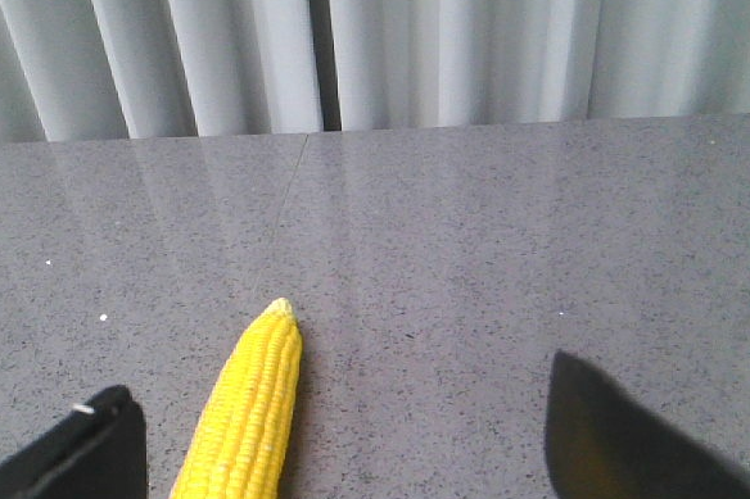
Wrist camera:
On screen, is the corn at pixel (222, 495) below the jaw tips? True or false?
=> true
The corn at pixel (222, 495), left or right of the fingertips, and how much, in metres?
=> 0.056 metres left
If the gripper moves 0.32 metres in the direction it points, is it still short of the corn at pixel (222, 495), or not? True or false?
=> false
